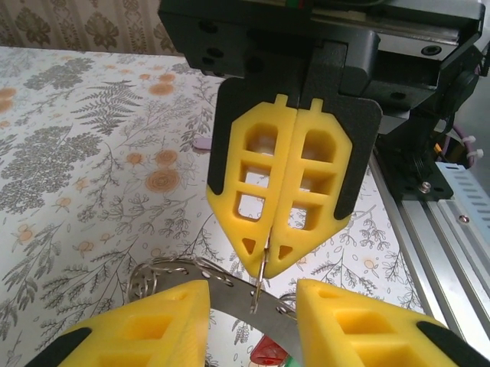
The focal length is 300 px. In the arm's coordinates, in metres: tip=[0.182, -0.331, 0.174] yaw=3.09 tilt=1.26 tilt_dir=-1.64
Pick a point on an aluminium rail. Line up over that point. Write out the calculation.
Aluminium rail: pixel (436, 229)
Where the gripper would land: below the picture
Gap right in the picture ≈ 0.203 m
Gap up in the picture ≈ 0.151 m
Picture right, in the arm's axes = (cos(yaw), sin(yaw)) = (cos(3.09), sin(3.09)) = (-0.999, 0.052)
Picture up, in the arm's axes = (-sin(yaw), cos(yaw)) = (-0.052, -0.999)
Move = gap right × picture right + gap up × picture up = 0.203 × (-0.999, 0.052) + 0.151 × (-0.052, -0.999) = (-0.211, -0.140) m
New position = tip + move = (0.182, -0.331) + (-0.211, -0.140) = (-0.029, -0.471) m
Distance to move = √((-0.211)² + (-0.140)²) = 0.253 m
Lined up before moving (within 0.02 m)? 0.253 ≥ 0.02, so no
